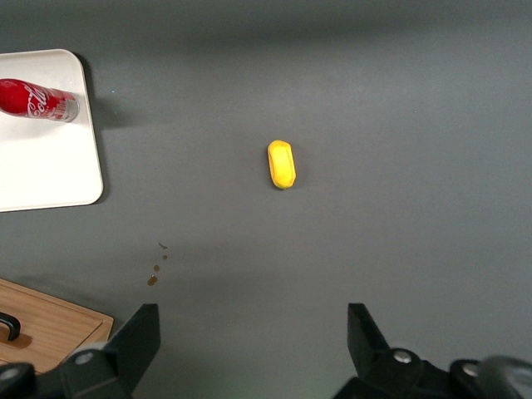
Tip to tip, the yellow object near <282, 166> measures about 8 cm.
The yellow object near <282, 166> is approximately 4 cm in width.
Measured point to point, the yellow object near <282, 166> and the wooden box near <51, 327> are 48 cm apart.
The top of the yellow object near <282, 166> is 5 cm above the table.
